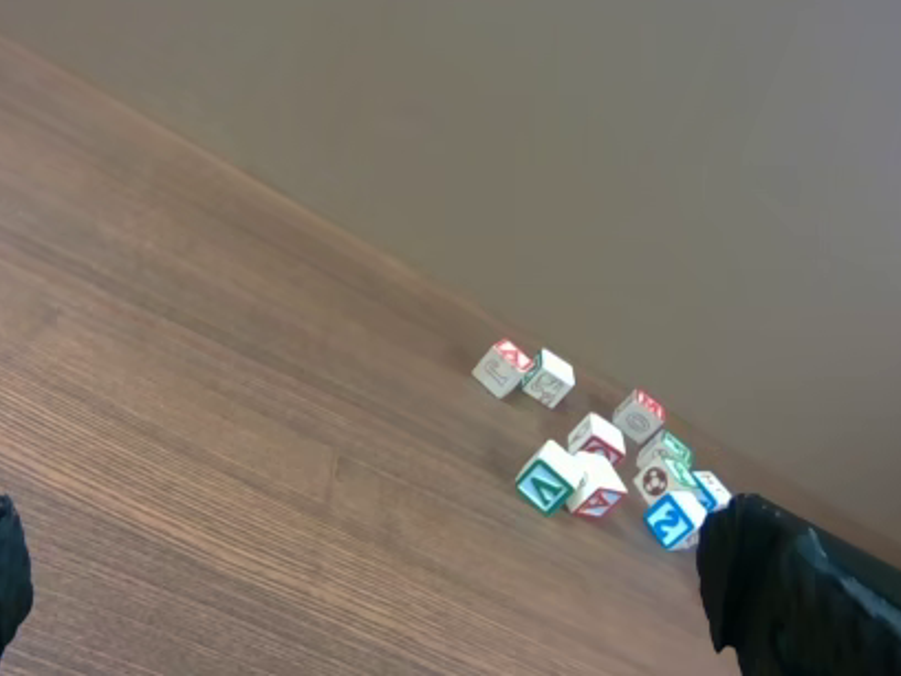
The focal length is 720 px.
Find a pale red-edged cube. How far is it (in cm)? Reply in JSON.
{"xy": [602, 489], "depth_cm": 45.9}
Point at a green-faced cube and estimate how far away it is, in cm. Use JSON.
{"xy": [666, 448], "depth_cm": 56.5}
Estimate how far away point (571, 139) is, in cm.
59.1
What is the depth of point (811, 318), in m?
0.652
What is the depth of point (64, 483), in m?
0.283
